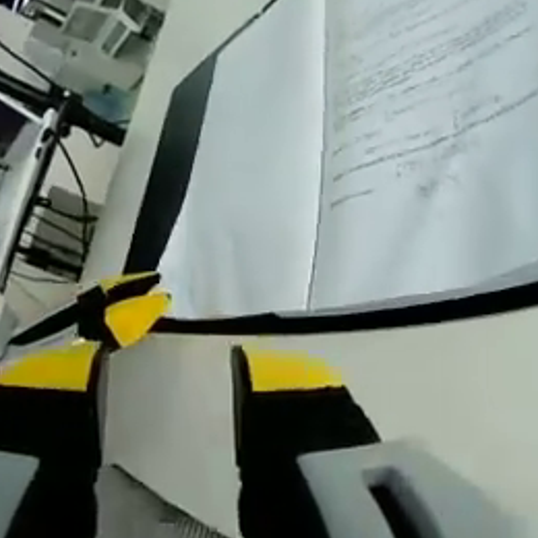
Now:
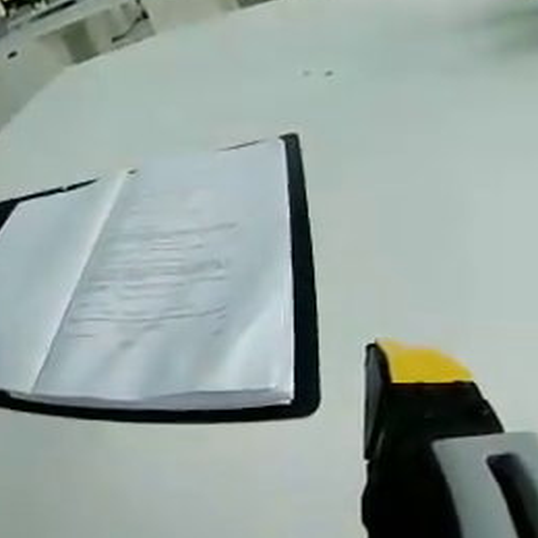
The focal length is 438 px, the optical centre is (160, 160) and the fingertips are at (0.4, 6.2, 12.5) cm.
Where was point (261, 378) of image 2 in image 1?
out of view
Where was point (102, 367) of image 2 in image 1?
[401, 240]
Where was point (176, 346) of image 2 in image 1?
[503, 171]
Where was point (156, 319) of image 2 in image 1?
[454, 135]
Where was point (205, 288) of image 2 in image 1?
[505, 60]
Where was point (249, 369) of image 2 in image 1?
out of view
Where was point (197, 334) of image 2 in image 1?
[527, 139]
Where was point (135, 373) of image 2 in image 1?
[455, 237]
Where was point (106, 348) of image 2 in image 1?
[397, 206]
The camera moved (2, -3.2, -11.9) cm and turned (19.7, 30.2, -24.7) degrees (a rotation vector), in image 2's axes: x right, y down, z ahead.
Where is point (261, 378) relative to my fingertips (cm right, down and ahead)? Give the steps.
Same point in image 1: out of view, so can't triangulate
Estimated depth ≈ 22.6 cm
Right of the camera ≈ 5.9 cm
Down from the camera ≈ 12.6 cm
Offset = (right, down, depth) − fingertips = (5.9, 12.6, 22.6) − (0.4, 6.2, 12.5) = (5.5, 6.4, 10.1) cm
Is that point where the fingertips would close? no
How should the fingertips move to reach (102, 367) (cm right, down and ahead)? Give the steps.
Same point in image 1: (401, 240)
Lens distortion: too large to triangulate
Estimated depth ≈ 28.0 cm
Right of the camera ≈ -4.0 cm
Down from the camera ≈ 14.5 cm
Offset = (right, down, depth) − fingertips = (-4.0, 14.5, 28.0) − (0.4, 6.2, 12.5) = (-4.4, 8.3, 15.5) cm
Is that point where the fingertips would close? no
